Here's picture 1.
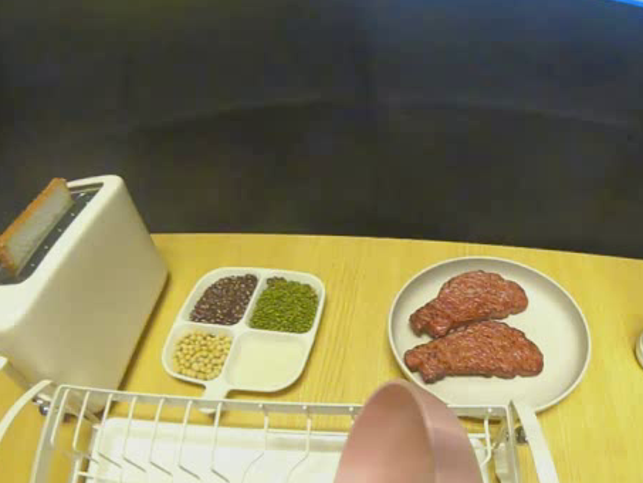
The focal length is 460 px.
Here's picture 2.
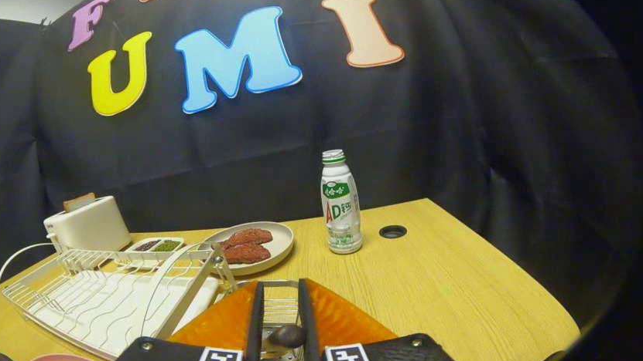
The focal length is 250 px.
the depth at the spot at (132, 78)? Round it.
59 cm.
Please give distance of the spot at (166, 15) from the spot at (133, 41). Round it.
16 cm.
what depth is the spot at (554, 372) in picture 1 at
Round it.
39 cm.
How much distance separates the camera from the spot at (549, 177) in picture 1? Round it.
52 cm.
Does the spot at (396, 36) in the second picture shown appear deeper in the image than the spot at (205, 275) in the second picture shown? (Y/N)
Y.
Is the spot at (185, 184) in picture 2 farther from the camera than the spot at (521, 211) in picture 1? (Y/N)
Y.
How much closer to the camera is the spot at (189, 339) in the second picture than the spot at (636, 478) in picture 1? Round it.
22 cm.
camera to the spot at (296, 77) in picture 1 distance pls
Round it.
52 cm.
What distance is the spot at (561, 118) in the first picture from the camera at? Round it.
47 cm.
